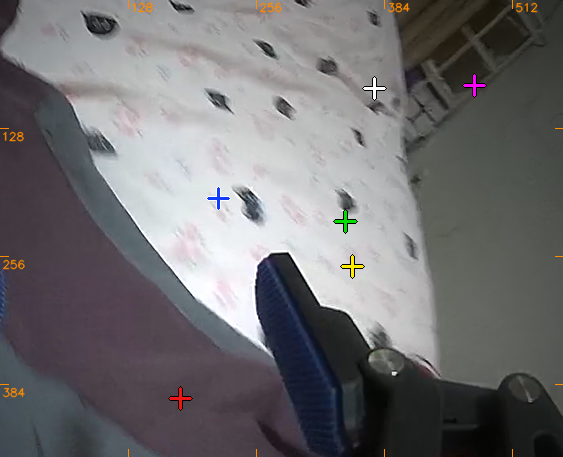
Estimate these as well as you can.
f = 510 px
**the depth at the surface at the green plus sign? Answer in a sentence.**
Looking through the camera, the surface at the green plus sign is about 51.0 centimeters away.

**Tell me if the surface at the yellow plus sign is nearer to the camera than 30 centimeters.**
no

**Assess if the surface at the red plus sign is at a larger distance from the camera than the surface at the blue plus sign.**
no

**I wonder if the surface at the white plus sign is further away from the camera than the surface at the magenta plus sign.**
no

